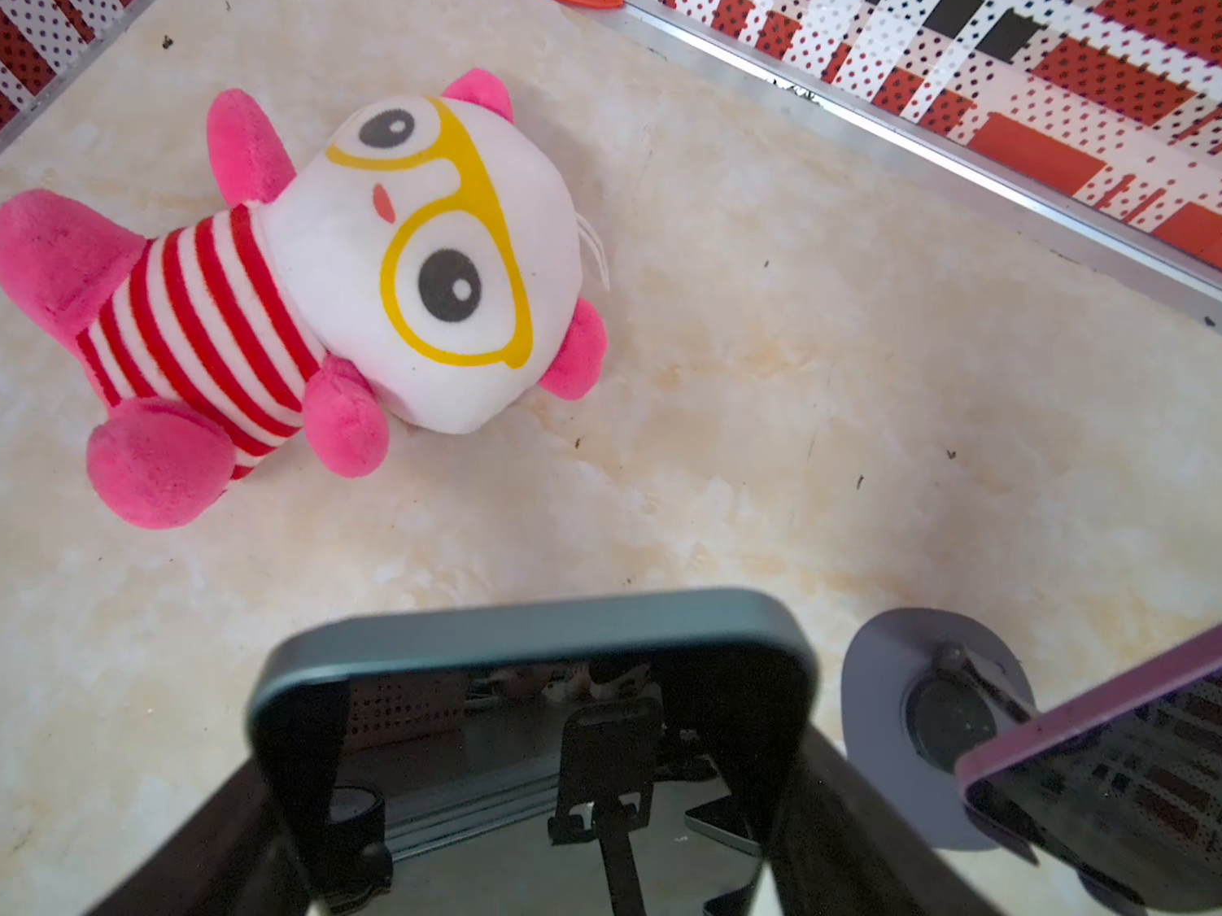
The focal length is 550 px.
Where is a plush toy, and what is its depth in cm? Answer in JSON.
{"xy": [379, 283], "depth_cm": 17.9}
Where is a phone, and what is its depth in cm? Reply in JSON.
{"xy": [1154, 782], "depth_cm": 13.7}
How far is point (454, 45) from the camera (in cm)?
30.4
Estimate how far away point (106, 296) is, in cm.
18.4
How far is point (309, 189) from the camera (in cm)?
18.3
